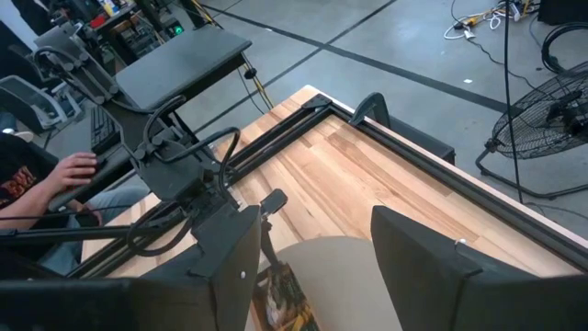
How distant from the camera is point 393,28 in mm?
2643

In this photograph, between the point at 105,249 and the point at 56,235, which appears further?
the point at 105,249

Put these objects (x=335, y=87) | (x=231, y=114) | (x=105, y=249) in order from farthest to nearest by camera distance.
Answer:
(x=231, y=114)
(x=335, y=87)
(x=105, y=249)

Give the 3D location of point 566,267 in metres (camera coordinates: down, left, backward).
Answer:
(0.121, -0.334, -0.358)

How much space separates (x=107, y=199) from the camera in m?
0.917

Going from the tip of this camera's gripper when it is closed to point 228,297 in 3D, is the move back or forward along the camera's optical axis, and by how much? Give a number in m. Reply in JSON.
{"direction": "back", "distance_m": 0.043}

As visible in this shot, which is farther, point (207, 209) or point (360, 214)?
point (360, 214)

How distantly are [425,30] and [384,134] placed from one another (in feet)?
7.465

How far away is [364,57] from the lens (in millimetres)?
2504

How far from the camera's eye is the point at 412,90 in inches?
78.34

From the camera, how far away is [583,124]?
1.009 metres

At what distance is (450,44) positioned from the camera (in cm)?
216.3

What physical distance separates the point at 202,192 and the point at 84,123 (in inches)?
43.60

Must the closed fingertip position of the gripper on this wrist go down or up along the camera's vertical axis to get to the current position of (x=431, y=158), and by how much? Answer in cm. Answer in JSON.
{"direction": "up", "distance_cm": 3.3}

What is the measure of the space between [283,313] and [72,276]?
0.570 metres

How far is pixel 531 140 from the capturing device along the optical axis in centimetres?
112.2

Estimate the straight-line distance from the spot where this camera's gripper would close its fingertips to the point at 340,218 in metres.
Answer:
0.433

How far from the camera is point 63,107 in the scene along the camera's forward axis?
3.284 meters

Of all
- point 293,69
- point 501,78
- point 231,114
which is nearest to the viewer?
point 501,78

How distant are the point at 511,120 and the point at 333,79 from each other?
161.1 centimetres

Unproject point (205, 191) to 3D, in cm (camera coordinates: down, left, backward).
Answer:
(3.1, 10.7, -37.1)

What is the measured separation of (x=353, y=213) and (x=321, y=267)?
109 millimetres

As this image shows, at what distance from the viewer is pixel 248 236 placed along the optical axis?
0.268ft

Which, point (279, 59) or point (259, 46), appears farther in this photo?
point (259, 46)

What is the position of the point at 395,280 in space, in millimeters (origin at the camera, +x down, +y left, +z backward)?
(34, -31, -89)

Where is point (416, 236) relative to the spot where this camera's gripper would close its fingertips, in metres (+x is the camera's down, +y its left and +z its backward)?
(0.000, -0.023, 0.030)

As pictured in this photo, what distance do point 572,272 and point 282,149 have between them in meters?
0.542
